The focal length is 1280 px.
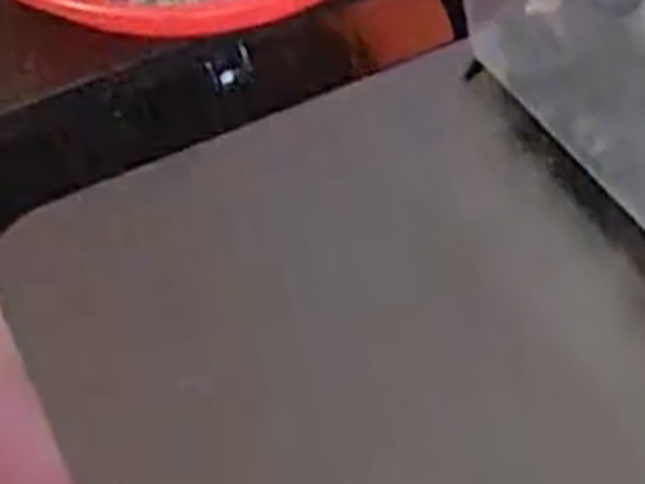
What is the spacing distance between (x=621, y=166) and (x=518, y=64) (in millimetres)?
75

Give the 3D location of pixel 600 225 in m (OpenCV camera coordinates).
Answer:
(0.106, -0.007, 0.493)

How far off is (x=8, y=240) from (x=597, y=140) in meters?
0.230

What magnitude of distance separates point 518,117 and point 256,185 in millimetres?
108

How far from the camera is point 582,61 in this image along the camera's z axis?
508 mm

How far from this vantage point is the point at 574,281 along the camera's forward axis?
0.500 m

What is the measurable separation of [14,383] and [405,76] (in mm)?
1025

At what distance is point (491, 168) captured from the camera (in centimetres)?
50.9

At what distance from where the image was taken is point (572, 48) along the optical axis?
0.515 metres

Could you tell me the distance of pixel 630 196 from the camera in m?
0.467

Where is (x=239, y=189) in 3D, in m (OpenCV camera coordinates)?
(-0.033, -0.021, 0.516)

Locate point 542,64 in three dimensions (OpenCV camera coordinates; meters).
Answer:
(0.090, -0.072, 0.520)

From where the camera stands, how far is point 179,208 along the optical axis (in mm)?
512

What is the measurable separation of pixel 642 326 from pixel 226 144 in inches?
7.05

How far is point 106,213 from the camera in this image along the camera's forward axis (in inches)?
19.96

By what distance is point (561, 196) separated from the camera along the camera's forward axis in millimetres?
499

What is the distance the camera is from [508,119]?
20.17 inches
